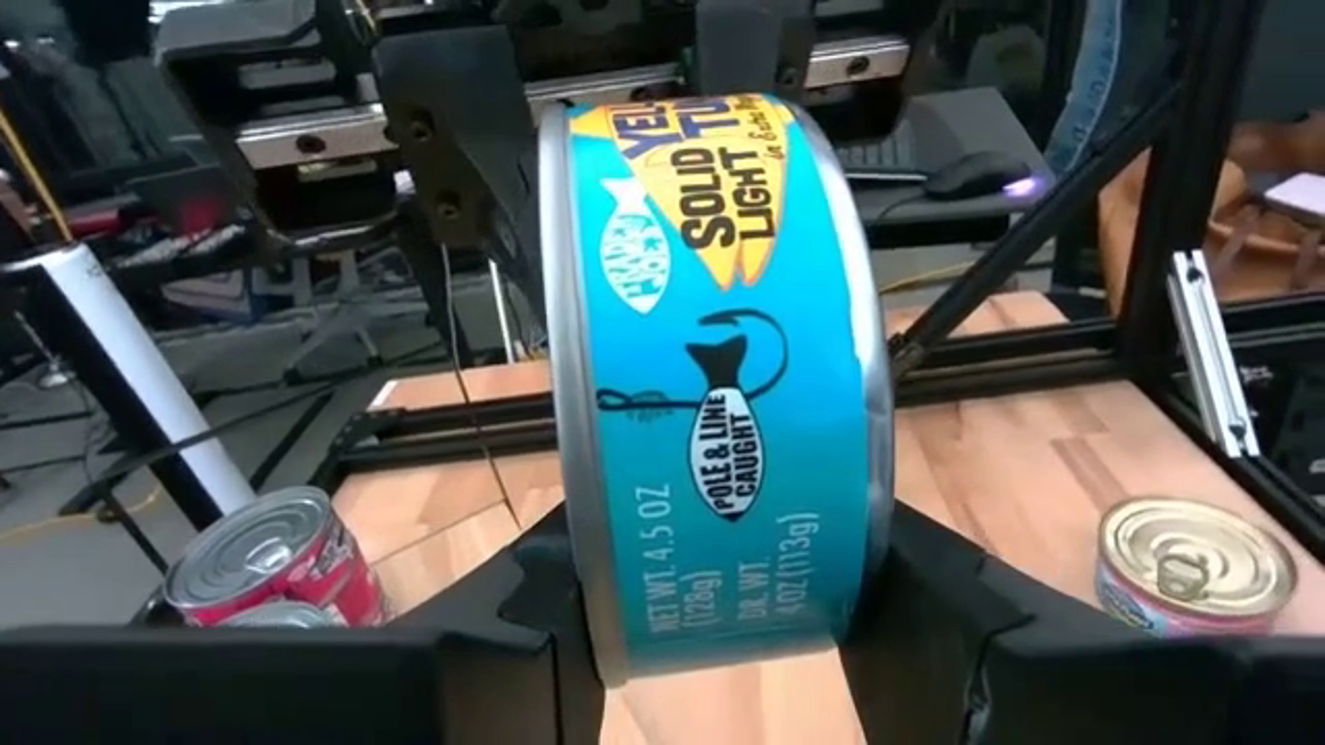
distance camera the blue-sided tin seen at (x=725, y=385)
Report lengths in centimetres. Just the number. 7.0
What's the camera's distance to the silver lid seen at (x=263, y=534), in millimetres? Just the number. 361
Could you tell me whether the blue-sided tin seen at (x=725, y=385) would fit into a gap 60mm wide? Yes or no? yes
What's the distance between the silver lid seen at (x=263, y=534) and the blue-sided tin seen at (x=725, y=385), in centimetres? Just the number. 37.7
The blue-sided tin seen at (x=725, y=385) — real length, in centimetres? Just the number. 7.0
